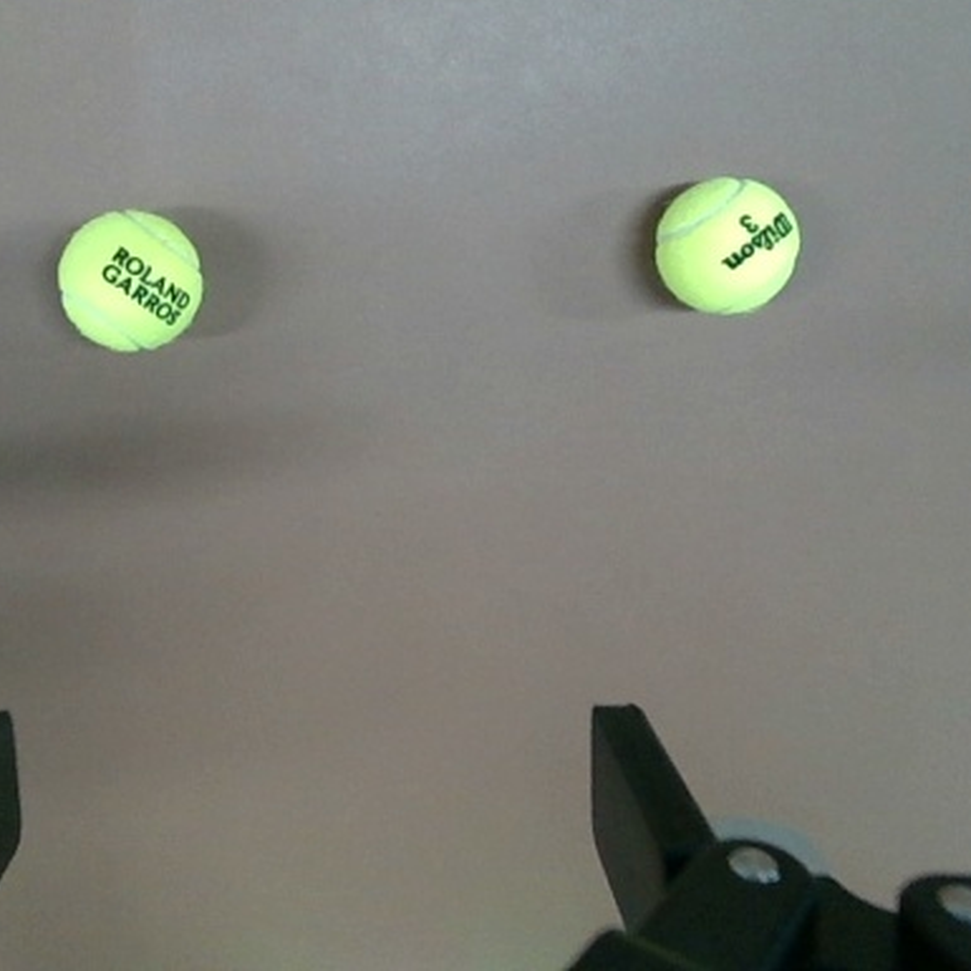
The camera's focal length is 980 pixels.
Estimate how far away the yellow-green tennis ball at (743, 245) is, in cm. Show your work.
True span ~ 6.6 cm
Edge pixels: (657, 245), (798, 245)
Apparent span = 798 - 657 = 141 px
Distance = focal length * true span / apparent span = 980 * 6.6 / 141 = 45.9 cm
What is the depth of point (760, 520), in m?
0.566
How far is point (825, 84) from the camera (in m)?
0.507
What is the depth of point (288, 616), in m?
0.560
